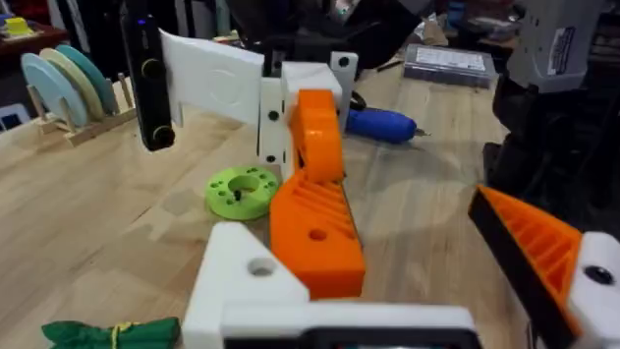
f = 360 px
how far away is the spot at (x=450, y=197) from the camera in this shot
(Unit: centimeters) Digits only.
46.7
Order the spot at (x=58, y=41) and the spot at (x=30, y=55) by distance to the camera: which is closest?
spot at (x=30, y=55)
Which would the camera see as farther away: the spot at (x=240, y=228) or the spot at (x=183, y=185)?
spot at (x=183, y=185)
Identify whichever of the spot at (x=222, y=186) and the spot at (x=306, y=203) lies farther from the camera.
spot at (x=222, y=186)
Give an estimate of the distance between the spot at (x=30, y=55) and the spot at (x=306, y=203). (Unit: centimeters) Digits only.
53.2
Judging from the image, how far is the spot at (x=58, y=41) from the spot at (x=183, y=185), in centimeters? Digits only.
129.5
